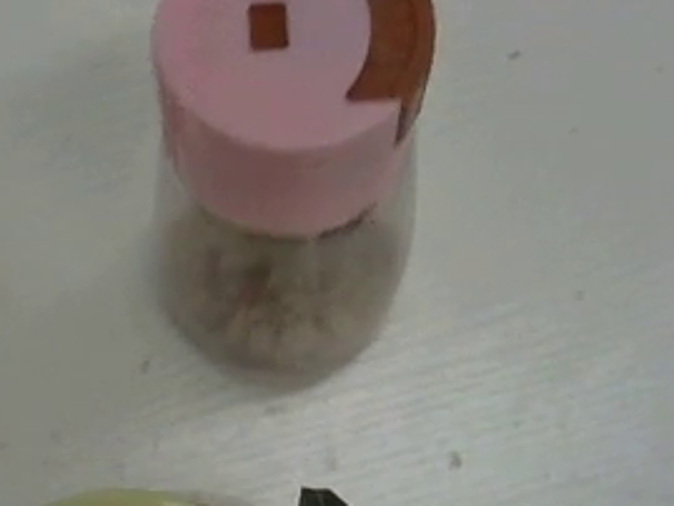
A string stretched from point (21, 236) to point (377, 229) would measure 11 cm.
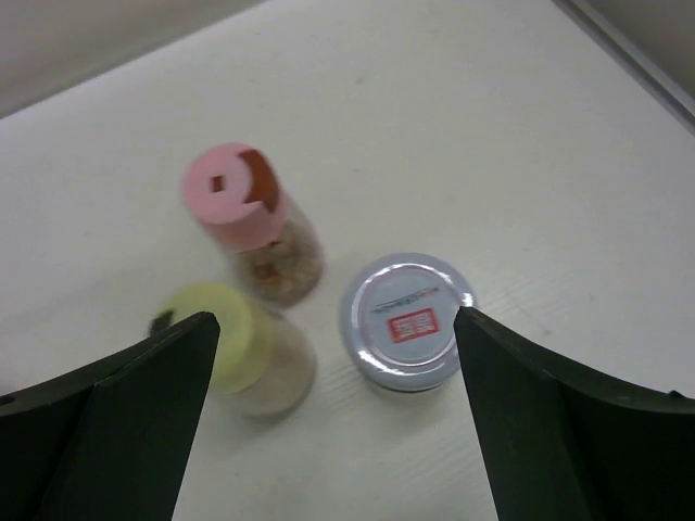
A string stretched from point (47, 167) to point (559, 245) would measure 42 cm.
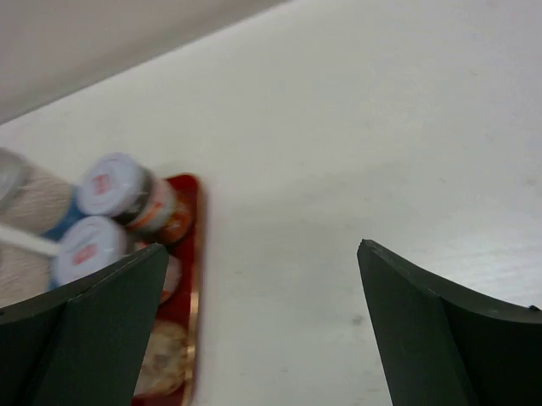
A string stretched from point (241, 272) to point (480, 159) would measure 24 cm.
